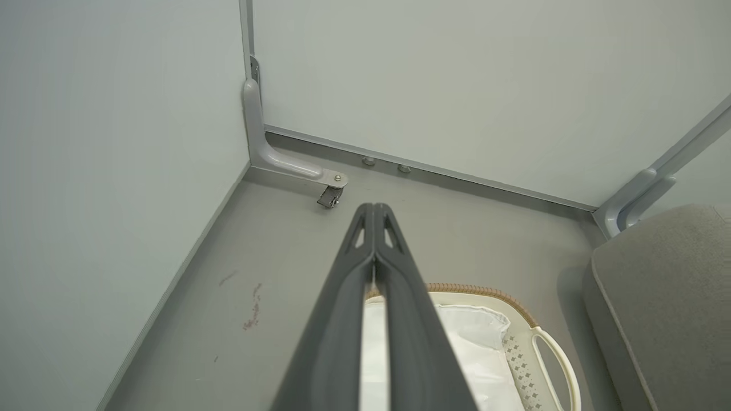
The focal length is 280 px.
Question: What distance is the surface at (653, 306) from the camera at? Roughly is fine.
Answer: about 0.42 m

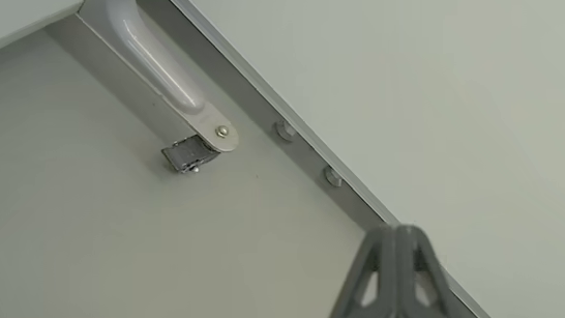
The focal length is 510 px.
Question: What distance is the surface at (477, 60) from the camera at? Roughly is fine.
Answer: about 0.55 m

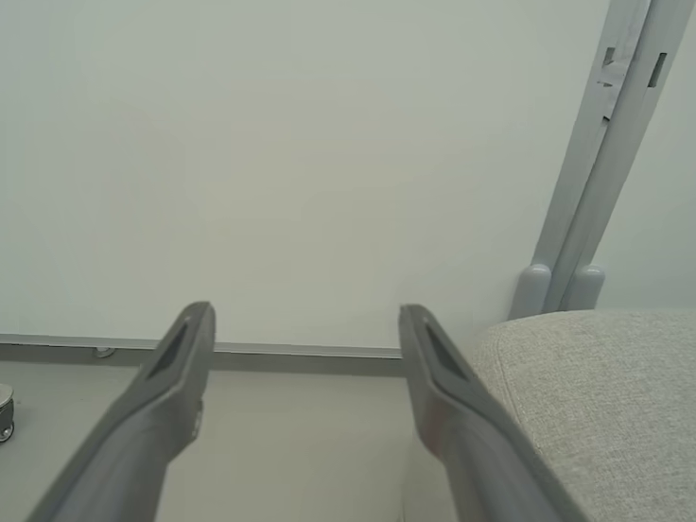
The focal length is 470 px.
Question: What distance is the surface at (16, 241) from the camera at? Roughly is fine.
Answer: about 0.58 m

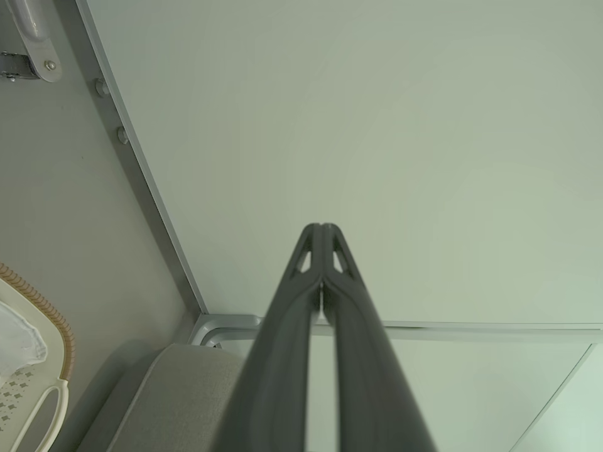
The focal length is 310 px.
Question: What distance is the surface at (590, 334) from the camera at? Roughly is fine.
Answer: about 0.70 m

